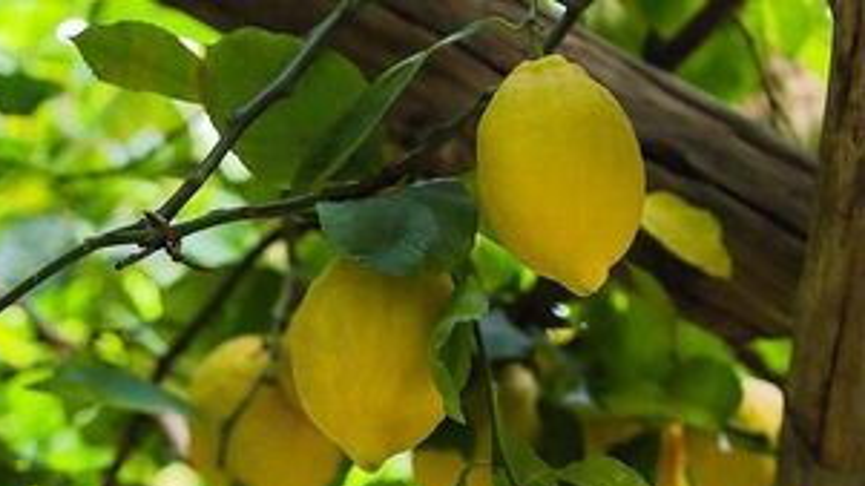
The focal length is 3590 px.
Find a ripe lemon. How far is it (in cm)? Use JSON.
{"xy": [558, 173], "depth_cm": 123.4}
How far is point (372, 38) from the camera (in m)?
1.501
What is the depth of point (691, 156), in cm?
154.6
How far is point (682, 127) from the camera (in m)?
1.551
